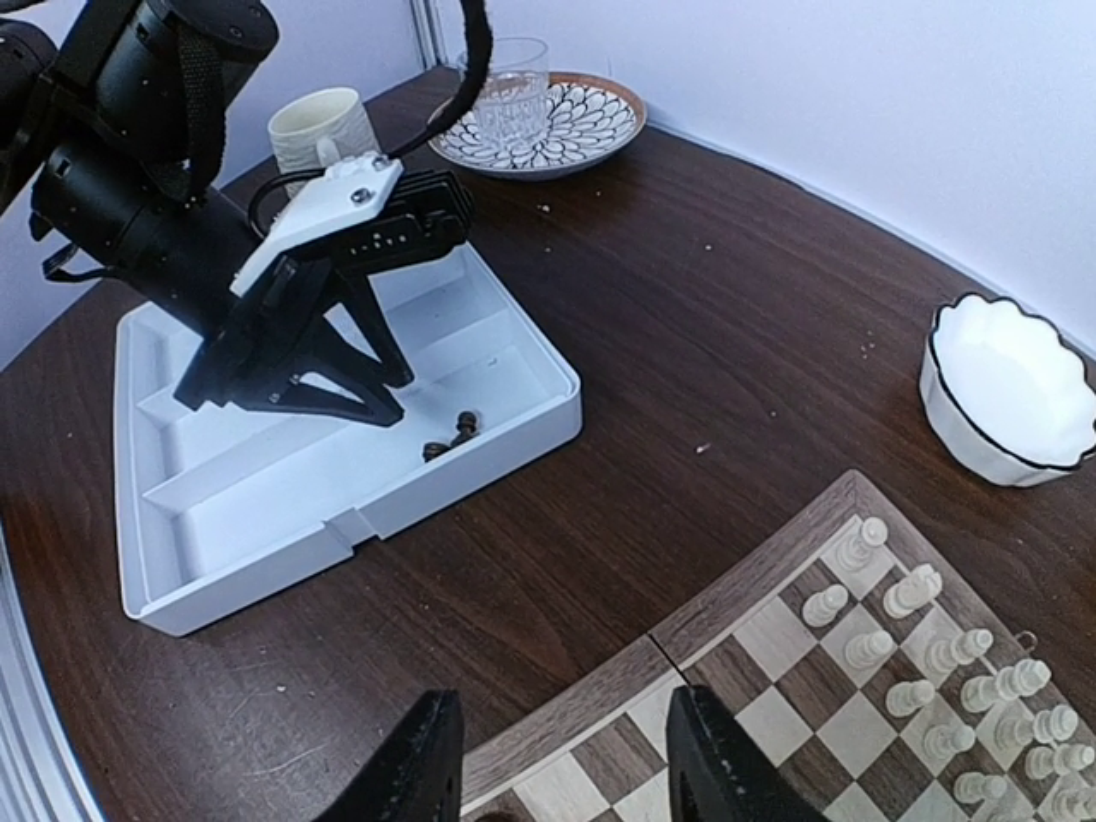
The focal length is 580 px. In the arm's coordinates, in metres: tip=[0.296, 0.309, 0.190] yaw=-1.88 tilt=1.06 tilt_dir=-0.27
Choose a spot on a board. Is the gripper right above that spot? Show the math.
Board: at (584, 761)
Where the gripper would land: (593, 756)
Error right in the image ≈ -0.004 m
Error up in the image ≈ -0.002 m
Image right, in the arm's axes = (cos(yaw), sin(yaw)) = (cos(-1.88), sin(-1.88)) = (-0.304, -0.953)
Image up, in the arm's axes = (-sin(yaw), cos(yaw)) = (0.953, -0.304)
Move = error right × image right + error up × image up = -0.004 × (-0.304, -0.953) + (-0.002) × (0.953, -0.304) = (-0.001, 0.004) m
Goal = tip + move = (0.296, 0.309) + (-0.001, 0.004) = (0.295, 0.313) m
Distance to move = √((-0.001)² + 0.004²) = 0.004 m
Lined up (within 0.02 m)? 0.004 < 0.02, so yes
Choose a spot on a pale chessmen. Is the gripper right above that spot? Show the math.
Pale chessmen: at (922, 586)
Where the gripper would land: (593, 756)
Error right in the image ≈ 0.147 m
Error up in the image ≈ 0.051 m
Image right, in the arm's axes = (cos(yaw), sin(yaw)) = (cos(-1.88), sin(-1.88)) = (-0.304, -0.953)
Image up, in the arm's axes = (-sin(yaw), cos(yaw)) = (0.953, -0.304)
Move = error right × image right + error up × image up = 0.147 × (-0.304, -0.953) + 0.051 × (0.953, -0.304) = (0.004, -0.156) m
Goal = tip + move = (0.296, 0.309) + (0.004, -0.156) = (0.300, 0.153) m
Distance to move = √(0.004² + (-0.156)²) = 0.156 m
Lined up (within 0.02 m)? 0.156 ≥ 0.02, so no
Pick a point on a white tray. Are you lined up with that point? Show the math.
White tray: at (242, 504)
Where the gripper would land: (593, 756)
Error right in the image ≈ -0.209 m
Error up in the image ≈ 0.135 m
Image right, in the arm's axes = (cos(yaw), sin(yaw)) = (cos(-1.88), sin(-1.88)) = (-0.304, -0.953)
Image up, in the arm's axes = (-sin(yaw), cos(yaw)) = (0.953, -0.304)
Move = error right × image right + error up × image up = -0.209 × (-0.304, -0.953) + 0.135 × (0.953, -0.304) = (0.192, 0.158) m
Goal = tip + move = (0.296, 0.309) + (0.192, 0.158) = (0.488, 0.467) m
Distance to move = √(0.192² + 0.158²) = 0.249 m
Lined up (within 0.02 m)? 0.249 ≥ 0.02, so no
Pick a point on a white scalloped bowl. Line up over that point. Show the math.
White scalloped bowl: at (1011, 401)
Where the gripper would land: (593, 756)
Error right in the image ≈ 0.298 m
Error up in the image ≈ 0.177 m
Image right, in the arm's axes = (cos(yaw), sin(yaw)) = (cos(-1.88), sin(-1.88)) = (-0.304, -0.953)
Image up, in the arm's axes = (-sin(yaw), cos(yaw)) = (0.953, -0.304)
Move = error right × image right + error up × image up = 0.298 × (-0.304, -0.953) + 0.177 × (0.953, -0.304) = (0.078, -0.338) m
Goal = tip + move = (0.296, 0.309) + (0.078, -0.338) = (0.374, -0.029) m
Distance to move = √(0.078² + (-0.338)²) = 0.347 m
Already lined up (within 0.02 m)? 0.347 ≥ 0.02, so no
